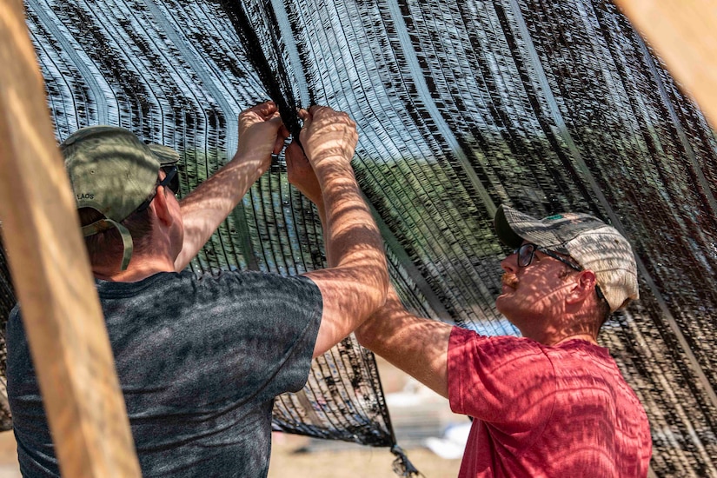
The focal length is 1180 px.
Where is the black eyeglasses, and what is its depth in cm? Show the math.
Pixel: (531, 251)
Edge pixels: (518, 248), (604, 295)
Size in pixels = √((604 − 518)² + (295 − 248)²) = 98 px
Physical size ≈ 17.7 cm
Depth = focal length × physical size ÷ size in pixels = 1180 × 17.7 ÷ 98 = 213.1 cm
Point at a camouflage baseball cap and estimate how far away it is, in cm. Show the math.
Pixel: (112, 175)
Edge pixels: (105, 126), (126, 267)
Size in pixels = √((126 − 105)² + (267 − 126)²) = 143 px
Physical size ≈ 19.3 cm
Depth = focal length × physical size ÷ size in pixels = 1180 × 19.3 ÷ 143 = 159.3 cm
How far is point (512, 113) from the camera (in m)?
2.245
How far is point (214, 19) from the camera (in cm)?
216.2
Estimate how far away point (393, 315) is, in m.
1.946
